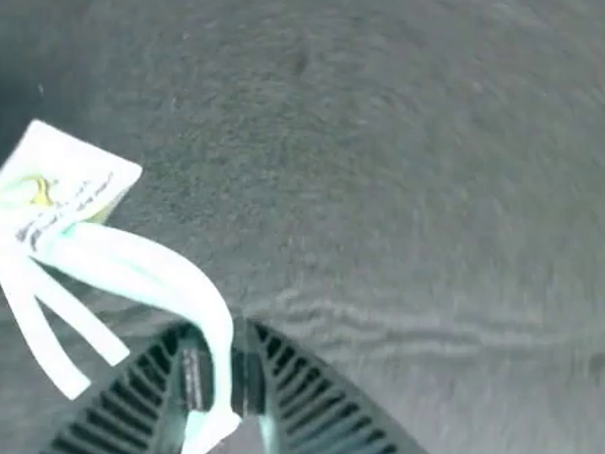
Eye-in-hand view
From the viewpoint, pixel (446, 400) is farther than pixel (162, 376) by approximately 4 inches.
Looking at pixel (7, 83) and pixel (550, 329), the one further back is pixel (550, 329).
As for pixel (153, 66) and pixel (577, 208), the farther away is pixel (577, 208).
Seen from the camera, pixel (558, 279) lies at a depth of 10 inches.
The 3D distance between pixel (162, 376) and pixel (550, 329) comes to 7 inches.
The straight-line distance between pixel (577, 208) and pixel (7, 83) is 8 inches.
